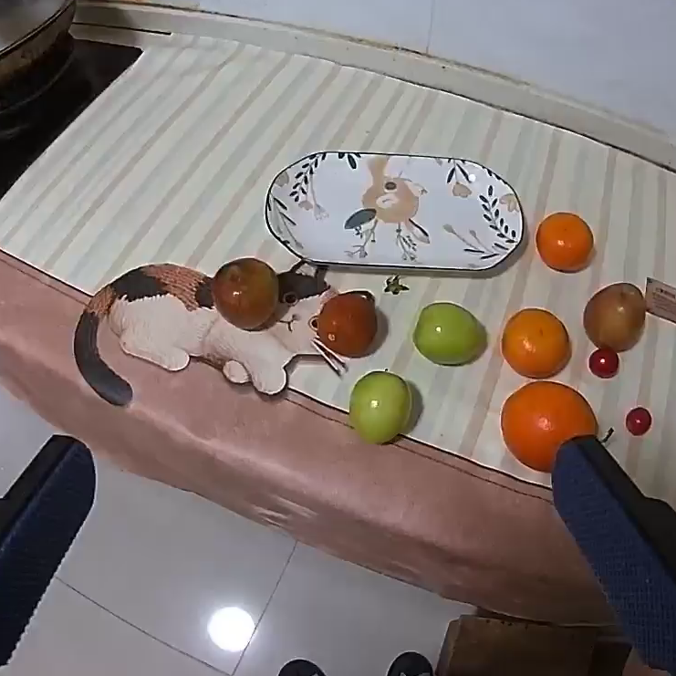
Q1. Can you estimate how long the floral plate located at (339, 205) is (cm)?
A1. 27.8 centimeters

Q2. depth of the floral plate located at (339, 205)
Give it in cm.
A2. 60.9 centimeters

Q3. The green apple located at (451, 338) and the large orange located at (542, 415): which is further from the camera?
A3. the green apple

Q4. Measure the straight-line distance from the large orange located at (542, 415) to the green apple located at (451, 338). Give it in cm.
A4. 10.7 centimeters

